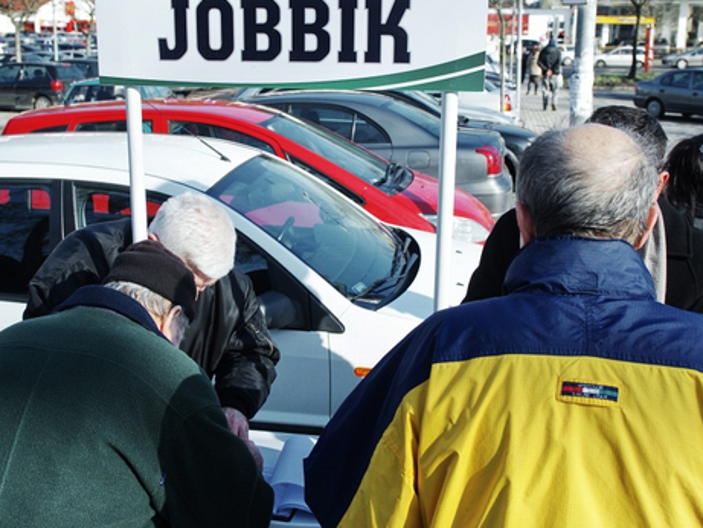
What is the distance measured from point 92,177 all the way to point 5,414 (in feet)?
7.38

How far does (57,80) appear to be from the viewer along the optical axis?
23.6m

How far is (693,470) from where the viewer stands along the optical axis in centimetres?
139

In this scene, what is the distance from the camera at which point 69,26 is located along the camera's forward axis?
64874 millimetres

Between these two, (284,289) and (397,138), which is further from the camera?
(397,138)

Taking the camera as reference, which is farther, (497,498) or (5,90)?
(5,90)

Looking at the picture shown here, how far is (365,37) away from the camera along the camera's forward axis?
9.14 feet

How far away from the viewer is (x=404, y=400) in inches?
59.1

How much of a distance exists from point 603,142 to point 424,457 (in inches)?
26.2

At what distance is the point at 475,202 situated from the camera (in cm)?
671

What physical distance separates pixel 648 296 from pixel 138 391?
3.30 ft

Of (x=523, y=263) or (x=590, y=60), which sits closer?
(x=523, y=263)

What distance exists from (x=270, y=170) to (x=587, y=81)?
4.56m

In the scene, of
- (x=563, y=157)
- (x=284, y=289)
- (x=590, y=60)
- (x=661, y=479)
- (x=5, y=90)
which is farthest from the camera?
(x=5, y=90)

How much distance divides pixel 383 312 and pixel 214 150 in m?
1.36

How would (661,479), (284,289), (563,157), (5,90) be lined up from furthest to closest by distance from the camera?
(5,90) → (284,289) → (563,157) → (661,479)

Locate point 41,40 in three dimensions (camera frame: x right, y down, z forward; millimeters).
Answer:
(-20150, -14541, 57867)

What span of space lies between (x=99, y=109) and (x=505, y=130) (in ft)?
22.4

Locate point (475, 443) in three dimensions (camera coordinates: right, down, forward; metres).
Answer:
(0.20, 0.29, 1.45)

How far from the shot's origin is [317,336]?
3.63 metres

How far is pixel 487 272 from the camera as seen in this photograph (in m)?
2.72

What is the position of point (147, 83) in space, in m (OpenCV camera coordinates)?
(-0.70, -0.62, 3.06)

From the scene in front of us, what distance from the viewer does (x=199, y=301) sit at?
2989 mm
